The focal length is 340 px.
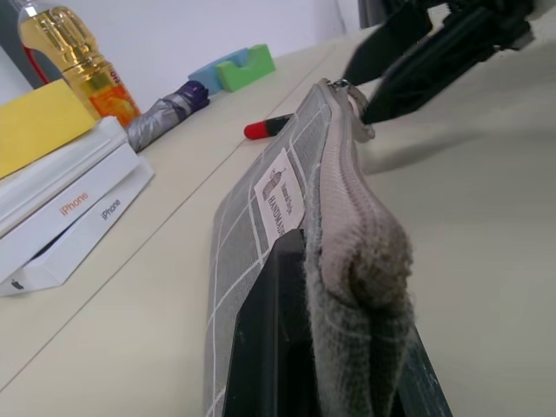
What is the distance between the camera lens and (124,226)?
33.0cm

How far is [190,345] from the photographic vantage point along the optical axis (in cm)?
16.8

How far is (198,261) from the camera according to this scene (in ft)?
0.748

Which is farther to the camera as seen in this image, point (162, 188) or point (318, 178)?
point (162, 188)

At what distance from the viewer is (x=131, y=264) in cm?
26.3

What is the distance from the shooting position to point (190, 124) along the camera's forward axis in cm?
55.3

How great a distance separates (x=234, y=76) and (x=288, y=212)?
56.0 cm

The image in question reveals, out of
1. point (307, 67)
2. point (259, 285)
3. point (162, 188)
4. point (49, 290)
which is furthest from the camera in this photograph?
point (307, 67)

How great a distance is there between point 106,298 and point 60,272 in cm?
7.8

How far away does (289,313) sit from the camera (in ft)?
0.207

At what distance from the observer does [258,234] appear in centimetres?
14.3

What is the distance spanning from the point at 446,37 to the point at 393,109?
4.0 cm

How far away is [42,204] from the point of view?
29.3 centimetres

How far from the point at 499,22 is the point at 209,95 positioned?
1.934 feet

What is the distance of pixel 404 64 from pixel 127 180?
0.301 m

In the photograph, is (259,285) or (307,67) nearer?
(259,285)

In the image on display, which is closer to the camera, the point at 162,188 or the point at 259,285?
the point at 259,285

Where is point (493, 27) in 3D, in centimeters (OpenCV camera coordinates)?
(10.2, -8.6, 16.0)

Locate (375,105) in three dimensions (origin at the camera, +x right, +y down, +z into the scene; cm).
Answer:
(5.4, -5.7, 18.7)

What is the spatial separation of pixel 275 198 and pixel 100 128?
28.2cm

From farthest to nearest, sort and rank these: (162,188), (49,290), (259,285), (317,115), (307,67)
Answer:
1. (307,67)
2. (162,188)
3. (49,290)
4. (317,115)
5. (259,285)

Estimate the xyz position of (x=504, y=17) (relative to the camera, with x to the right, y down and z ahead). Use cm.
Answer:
(10.6, -9.0, 16.0)

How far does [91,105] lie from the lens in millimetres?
544
